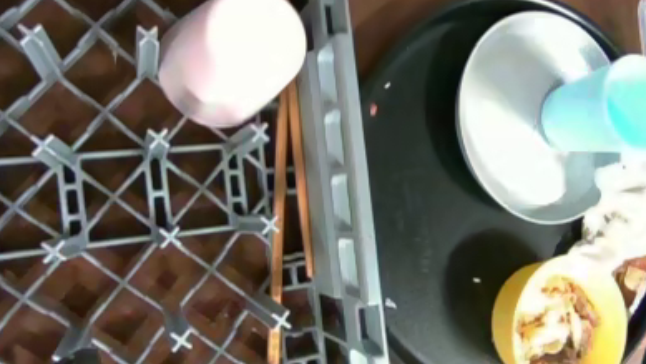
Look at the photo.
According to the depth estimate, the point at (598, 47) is 0.478 m from the camera.
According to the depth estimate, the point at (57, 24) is 0.355 m from the camera.
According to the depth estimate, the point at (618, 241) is 0.460 m from the camera.
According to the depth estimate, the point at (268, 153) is 0.385 m from the camera.
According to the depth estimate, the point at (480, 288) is 0.444 m from the camera.
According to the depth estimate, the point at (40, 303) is 0.337 m from the camera.
